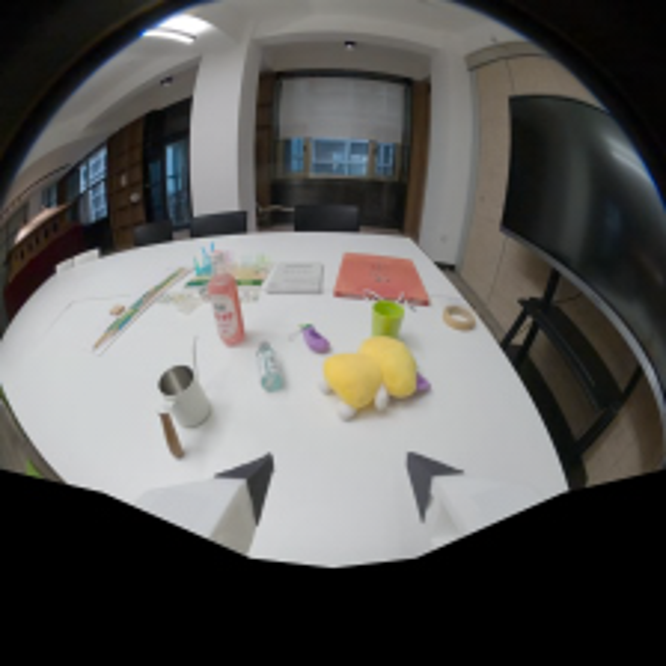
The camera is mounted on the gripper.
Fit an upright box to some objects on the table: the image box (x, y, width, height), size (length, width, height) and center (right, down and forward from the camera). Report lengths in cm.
1. yellow plush toy: [321, 336, 110, 83]; [17.5, 11.3, 8.8]; [8.0, 8.3, 44.9] cm
2. clear plastic bottle: [256, 342, 26, 50]; [9.6, 4.3, 4.2]; [-12.9, 6.9, 49.5] cm

